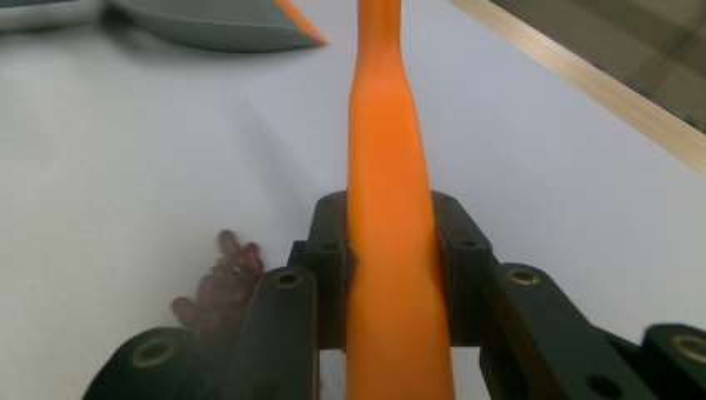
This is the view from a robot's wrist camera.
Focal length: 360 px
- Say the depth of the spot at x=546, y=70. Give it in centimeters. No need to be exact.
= 32
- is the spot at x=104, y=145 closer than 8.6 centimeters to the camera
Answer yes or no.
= No
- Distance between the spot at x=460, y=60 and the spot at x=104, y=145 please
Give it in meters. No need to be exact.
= 0.27
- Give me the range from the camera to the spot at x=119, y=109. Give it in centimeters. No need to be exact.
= 23
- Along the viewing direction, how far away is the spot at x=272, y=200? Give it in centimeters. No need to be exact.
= 20
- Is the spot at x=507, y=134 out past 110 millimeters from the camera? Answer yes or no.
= Yes
